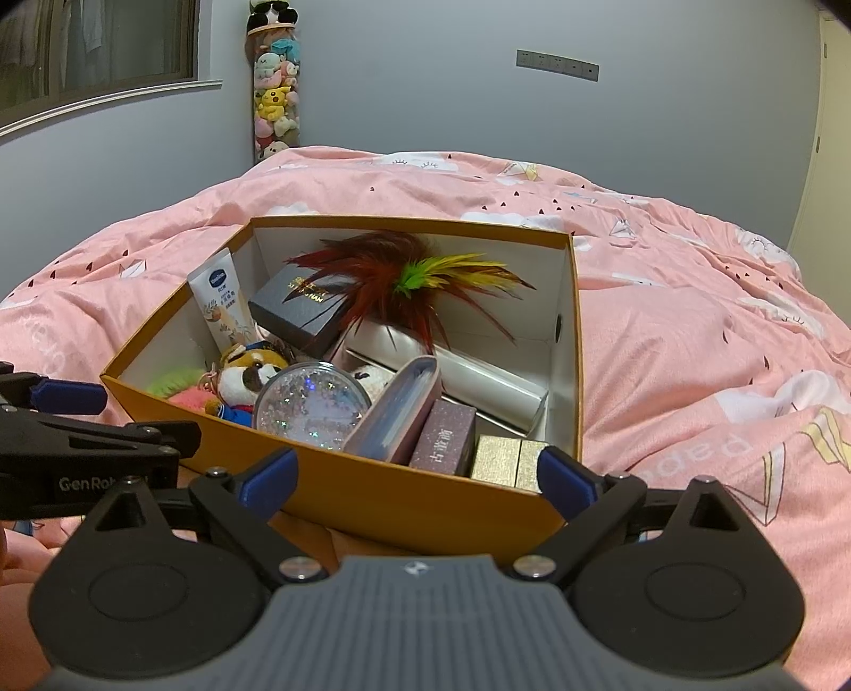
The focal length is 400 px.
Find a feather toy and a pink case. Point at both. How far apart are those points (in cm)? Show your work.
Feather toy: at (405, 271), depth ≈ 31.8 cm
Pink case: at (399, 410), depth ≈ 19.9 cm
Offset across the image ≈ 9.5 cm
Depth offset = 31.8 − 19.9 = 11.9 cm
Distance = √(offset across the image² + depth offset²) = √(9.5² + 11.9²) = 15.2 cm
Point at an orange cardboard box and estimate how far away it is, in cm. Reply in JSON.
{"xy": [405, 505], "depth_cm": 18.3}
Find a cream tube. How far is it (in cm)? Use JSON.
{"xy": [224, 303], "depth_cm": 31.8}
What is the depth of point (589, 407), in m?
0.266
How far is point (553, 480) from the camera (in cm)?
11.1
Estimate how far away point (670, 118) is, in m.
1.531
